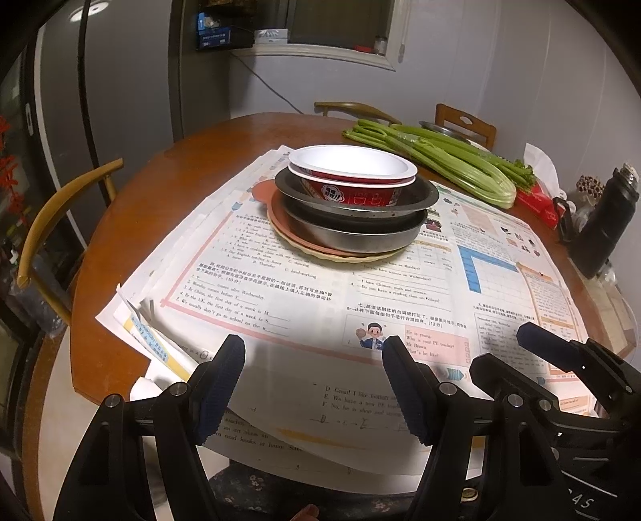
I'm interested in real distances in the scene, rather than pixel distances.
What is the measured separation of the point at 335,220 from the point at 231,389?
0.133m

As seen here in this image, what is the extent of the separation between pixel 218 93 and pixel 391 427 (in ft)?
4.672

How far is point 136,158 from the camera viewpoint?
0.725 metres

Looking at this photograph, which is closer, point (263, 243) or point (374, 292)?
point (374, 292)

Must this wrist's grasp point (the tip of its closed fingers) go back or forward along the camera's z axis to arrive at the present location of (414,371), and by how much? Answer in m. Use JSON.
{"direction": "back", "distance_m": 0.045}

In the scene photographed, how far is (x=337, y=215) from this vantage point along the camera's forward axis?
177 millimetres

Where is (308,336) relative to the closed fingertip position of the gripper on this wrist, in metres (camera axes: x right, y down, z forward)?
(-0.005, 0.009, 0.040)

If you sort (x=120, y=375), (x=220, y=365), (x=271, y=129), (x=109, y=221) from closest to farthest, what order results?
(x=220, y=365), (x=120, y=375), (x=109, y=221), (x=271, y=129)

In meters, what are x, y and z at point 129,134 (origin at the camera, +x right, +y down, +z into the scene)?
(-0.731, -0.547, 0.639)

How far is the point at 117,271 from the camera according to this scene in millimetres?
184

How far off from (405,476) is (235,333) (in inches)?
5.93

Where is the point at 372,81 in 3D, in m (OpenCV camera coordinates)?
(0.318, -1.086, 1.052)

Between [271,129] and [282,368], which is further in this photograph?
[271,129]

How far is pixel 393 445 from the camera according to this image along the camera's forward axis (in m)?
0.122

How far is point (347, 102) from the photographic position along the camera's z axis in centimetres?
113.6

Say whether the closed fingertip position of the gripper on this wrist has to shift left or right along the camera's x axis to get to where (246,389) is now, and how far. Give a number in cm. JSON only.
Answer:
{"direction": "left", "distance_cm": 4.3}

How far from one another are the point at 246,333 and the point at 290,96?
4.714ft

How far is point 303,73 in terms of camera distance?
3.380 feet

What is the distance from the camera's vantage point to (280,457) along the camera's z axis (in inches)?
4.45

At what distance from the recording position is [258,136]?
462mm

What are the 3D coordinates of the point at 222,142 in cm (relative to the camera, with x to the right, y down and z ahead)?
(-19.0, -26.6, 42.4)

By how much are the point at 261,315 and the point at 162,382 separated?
0.088 meters

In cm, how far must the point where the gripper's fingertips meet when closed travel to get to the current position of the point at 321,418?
5.3

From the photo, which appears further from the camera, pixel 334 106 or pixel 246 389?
pixel 334 106

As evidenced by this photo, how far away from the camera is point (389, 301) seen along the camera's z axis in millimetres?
198

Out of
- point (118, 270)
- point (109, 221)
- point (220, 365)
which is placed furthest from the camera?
point (109, 221)

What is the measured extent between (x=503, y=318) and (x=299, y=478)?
233 mm
